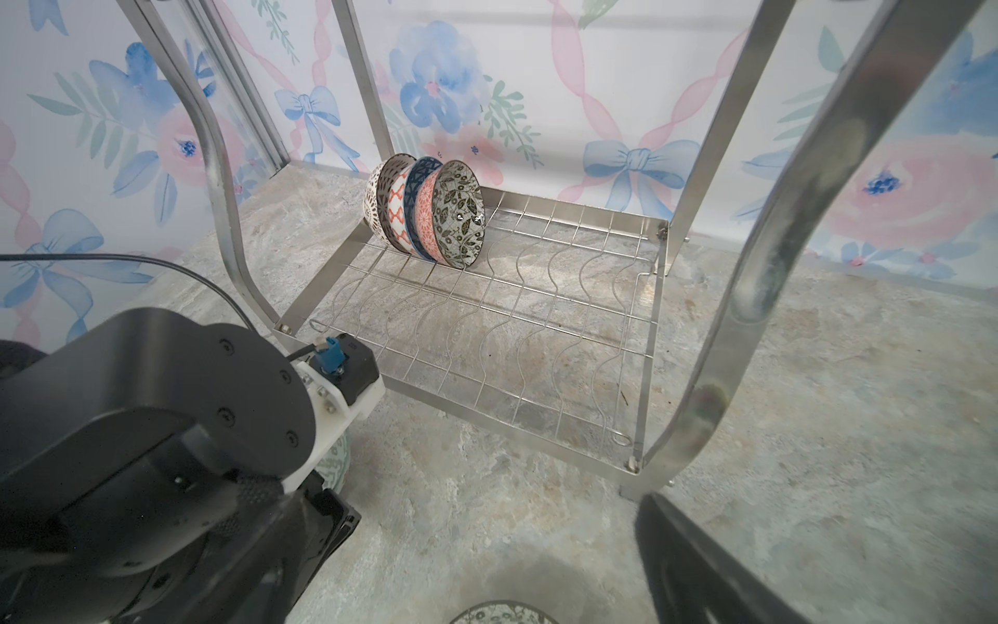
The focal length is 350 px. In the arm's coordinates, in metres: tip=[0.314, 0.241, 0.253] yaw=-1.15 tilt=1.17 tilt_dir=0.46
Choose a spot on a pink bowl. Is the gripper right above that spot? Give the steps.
Pink bowl: at (424, 200)
Spot straight below the gripper: (497, 587)
Gap right in the picture ≈ -0.058 m
Gap up in the picture ≈ 0.311 m
Picture right, in the arm's axes = (cos(yaw), sin(yaw)) = (cos(-1.15), sin(-1.15)) = (0.408, -0.913)
Picture up, in the arm's axes = (-sin(yaw), cos(yaw)) = (0.913, 0.408)
Move = gap right * picture right + gap up * picture up = -0.058 * (0.408, -0.913) + 0.311 * (0.913, 0.408) = (0.260, 0.180) m
Goal = tip + move = (0.314, 0.241) + (0.260, 0.180) = (0.574, 0.421) m
Distance to move = sqrt(0.260^2 + 0.180^2) = 0.316 m
Lined up (within 0.02 m)? 0.316 >= 0.02, so no
